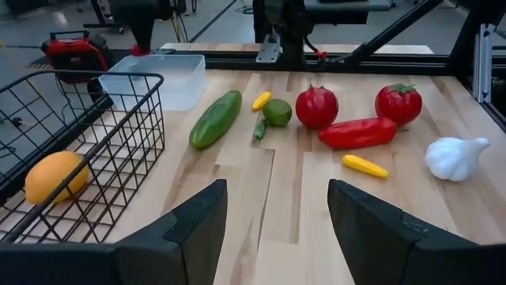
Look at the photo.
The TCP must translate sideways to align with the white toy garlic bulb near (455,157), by 244mm to the right.
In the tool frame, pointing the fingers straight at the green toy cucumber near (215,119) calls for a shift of 77mm to the left and 49mm down.
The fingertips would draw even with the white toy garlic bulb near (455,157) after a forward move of 203mm.
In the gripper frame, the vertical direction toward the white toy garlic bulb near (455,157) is down.
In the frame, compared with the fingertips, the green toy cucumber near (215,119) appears higher.
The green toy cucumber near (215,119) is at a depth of 425mm.
